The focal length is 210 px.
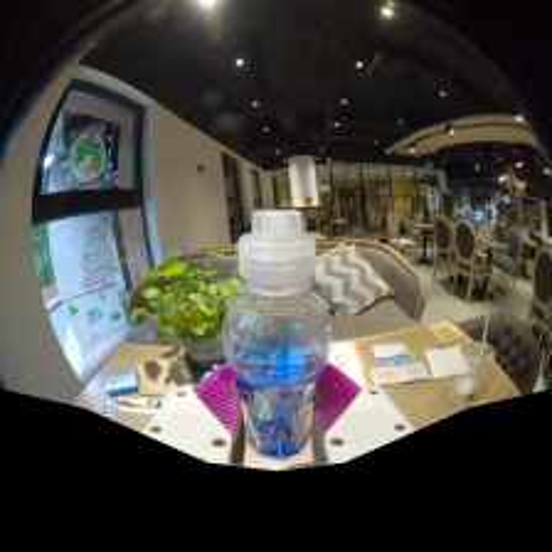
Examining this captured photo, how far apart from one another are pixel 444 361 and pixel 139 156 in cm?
232.3

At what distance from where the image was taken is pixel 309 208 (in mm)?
4944

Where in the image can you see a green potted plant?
[186, 296]

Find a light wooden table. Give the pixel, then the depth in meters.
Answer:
[420, 395], 0.327 meters

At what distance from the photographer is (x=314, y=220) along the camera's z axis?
446.0 cm

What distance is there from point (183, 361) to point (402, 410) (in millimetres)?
530

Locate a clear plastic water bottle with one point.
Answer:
(277,333)

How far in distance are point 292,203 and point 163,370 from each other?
5.220m

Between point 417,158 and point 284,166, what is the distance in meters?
4.070

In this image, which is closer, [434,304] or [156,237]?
[156,237]

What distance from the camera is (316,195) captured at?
5.004 meters

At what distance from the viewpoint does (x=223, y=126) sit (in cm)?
304.7

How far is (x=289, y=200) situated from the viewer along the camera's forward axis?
5.921 metres

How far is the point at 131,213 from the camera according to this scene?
144.3 cm

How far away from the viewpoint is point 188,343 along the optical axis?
459 millimetres

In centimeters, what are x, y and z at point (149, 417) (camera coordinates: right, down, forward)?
(-28.5, 31.7, 32.7)

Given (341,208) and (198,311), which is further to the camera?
(341,208)

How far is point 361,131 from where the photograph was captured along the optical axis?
3906 mm

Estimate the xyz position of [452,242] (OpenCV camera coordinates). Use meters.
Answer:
(2.291, -0.420, 2.081)

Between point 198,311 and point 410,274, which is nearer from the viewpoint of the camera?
point 198,311

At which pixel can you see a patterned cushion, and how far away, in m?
(358, 277), 1.229 m
